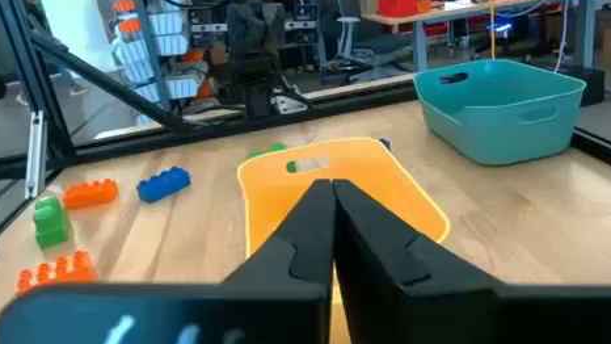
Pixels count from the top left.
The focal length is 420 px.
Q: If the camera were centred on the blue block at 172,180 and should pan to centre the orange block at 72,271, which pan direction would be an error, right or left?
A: right
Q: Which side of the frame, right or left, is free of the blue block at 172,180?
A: right
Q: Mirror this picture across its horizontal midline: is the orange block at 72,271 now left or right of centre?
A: left
